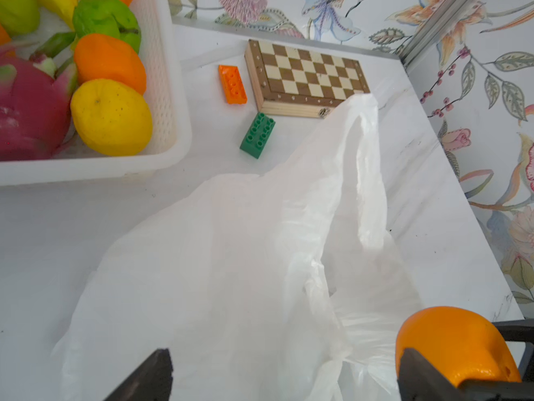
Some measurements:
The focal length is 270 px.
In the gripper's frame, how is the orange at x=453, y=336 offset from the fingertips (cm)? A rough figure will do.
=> right: 10 centimeters, then down: 5 centimeters, then forward: 5 centimeters
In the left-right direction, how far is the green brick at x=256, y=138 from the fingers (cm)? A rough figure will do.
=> left: 4 centimeters
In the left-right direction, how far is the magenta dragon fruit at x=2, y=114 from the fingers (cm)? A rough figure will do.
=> left: 24 centimeters
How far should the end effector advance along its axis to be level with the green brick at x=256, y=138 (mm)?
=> 348 millimeters
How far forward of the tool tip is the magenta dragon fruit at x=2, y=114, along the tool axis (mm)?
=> 184 millimeters
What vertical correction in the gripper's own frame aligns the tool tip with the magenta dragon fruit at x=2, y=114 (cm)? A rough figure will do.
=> up: 5 centimeters
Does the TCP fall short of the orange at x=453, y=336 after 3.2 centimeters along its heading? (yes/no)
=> yes
